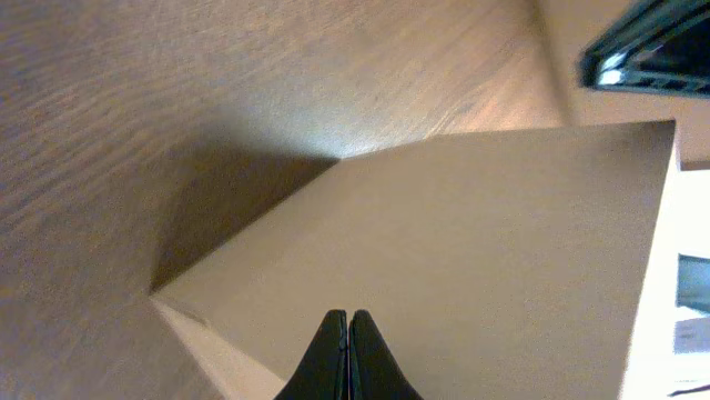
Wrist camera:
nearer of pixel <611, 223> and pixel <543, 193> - pixel <611, 223>
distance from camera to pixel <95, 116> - 20.8cm
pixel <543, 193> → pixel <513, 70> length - 50.6cm
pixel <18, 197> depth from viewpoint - 18.4cm
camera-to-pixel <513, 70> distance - 57.1cm
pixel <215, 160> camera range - 25.3cm
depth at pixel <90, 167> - 20.5cm
